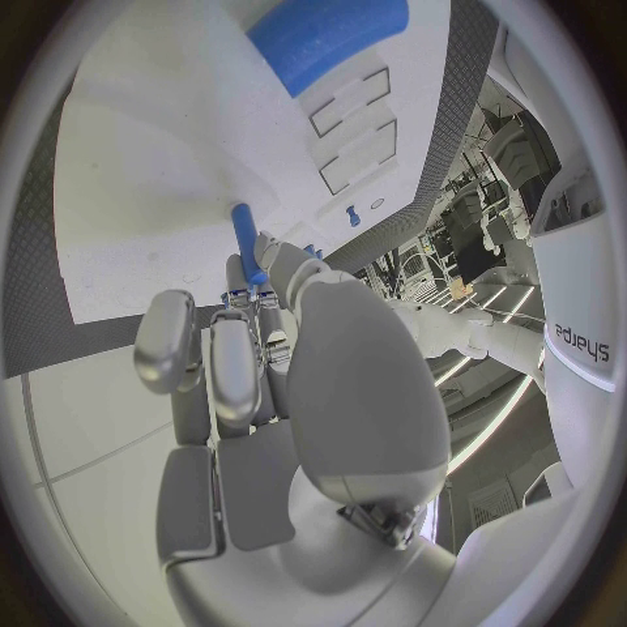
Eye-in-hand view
Say whether pixel 205,280 is located less than 9.5cm from the camera that shot this. no
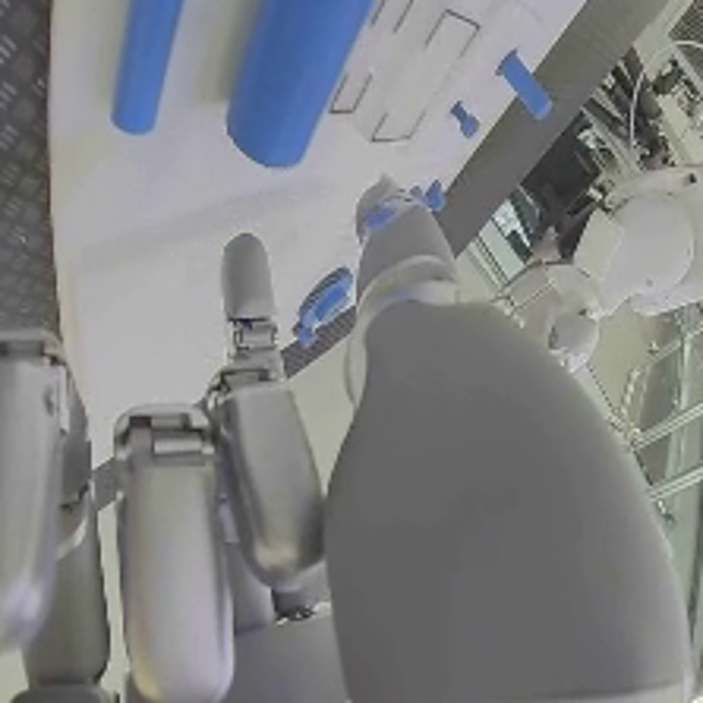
Say whether pixel 644,7 is located less than 30cm from the camera that shot this. no
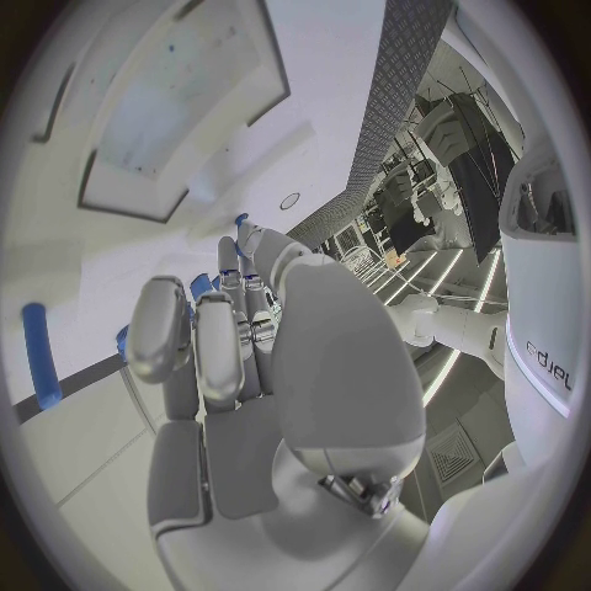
Say whether pixel 315,214 is located less than 38cm from the camera that shot this. yes
